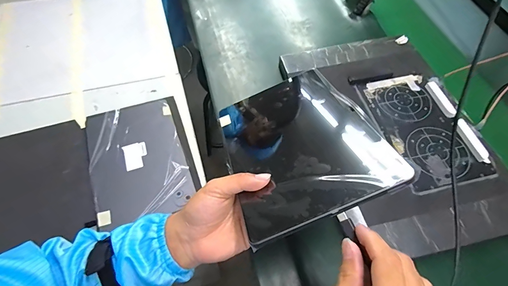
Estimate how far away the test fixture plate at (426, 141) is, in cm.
48.4
